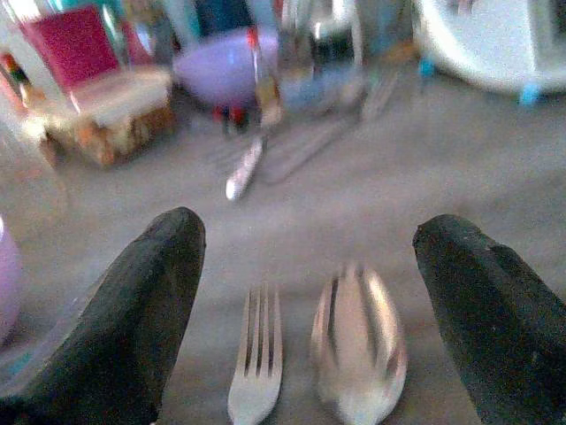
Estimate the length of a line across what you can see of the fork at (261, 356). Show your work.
True span ≈ 2.2 cm
Edges: (238, 352), (282, 360)
Span in the image = √((282 - 238)² + (360 - 352)²) = 45 px
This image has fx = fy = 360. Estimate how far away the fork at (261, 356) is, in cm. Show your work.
Distance from the camera = focal length × true span / span in the image = 360 × 2.2 / 45 = 17.6 cm
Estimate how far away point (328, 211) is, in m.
0.246
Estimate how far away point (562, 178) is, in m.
0.220
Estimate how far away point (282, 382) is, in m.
0.154
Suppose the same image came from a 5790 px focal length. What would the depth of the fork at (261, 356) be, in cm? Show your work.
Distance from the camera = focal length × true span / span in the image = 5790 × 2.2 / 45 = 283.1 cm
